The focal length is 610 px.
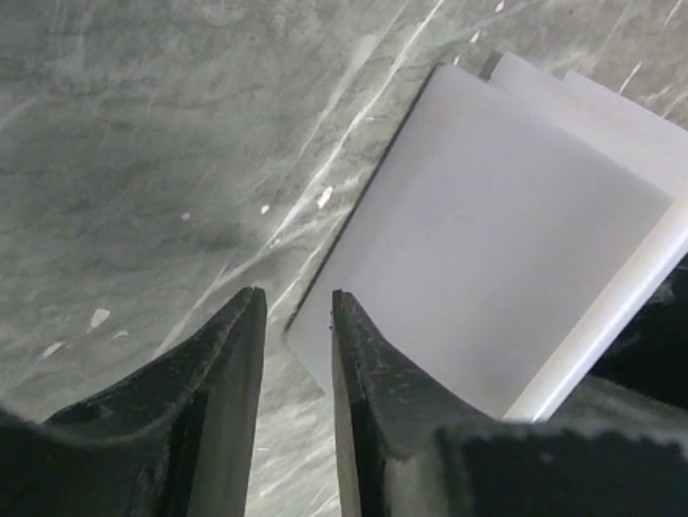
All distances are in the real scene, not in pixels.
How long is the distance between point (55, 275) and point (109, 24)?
0.057 m

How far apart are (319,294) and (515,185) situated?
7.4 centimetres

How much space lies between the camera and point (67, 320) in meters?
0.142

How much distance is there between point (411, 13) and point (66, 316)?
110 millimetres

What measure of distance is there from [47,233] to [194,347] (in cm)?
4.6

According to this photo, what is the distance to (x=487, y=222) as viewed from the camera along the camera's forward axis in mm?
150

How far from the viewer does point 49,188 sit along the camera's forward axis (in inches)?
4.62

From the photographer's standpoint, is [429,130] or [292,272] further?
[292,272]

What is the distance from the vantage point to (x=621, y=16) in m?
0.210

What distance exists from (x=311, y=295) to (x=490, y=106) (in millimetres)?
82

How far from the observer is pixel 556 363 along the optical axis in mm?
137

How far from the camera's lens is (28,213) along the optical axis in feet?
0.387

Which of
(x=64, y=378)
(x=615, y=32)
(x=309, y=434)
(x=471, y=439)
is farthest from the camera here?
(x=309, y=434)

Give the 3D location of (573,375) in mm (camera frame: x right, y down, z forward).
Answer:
(50, 26, 137)

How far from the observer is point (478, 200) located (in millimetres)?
152

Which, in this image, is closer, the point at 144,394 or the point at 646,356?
the point at 144,394

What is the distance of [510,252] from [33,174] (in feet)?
0.343

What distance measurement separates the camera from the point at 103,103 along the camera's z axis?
11.3cm

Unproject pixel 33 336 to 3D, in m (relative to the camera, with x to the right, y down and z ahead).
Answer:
(-0.072, 0.018, 0.139)

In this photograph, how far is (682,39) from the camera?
0.251 metres

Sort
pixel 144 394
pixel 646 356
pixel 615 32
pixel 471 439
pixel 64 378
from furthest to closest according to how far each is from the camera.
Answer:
pixel 646 356 > pixel 615 32 > pixel 64 378 > pixel 144 394 > pixel 471 439

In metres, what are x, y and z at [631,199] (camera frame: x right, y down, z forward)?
(0.059, -0.012, 0.126)

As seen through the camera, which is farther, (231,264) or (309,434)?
(309,434)
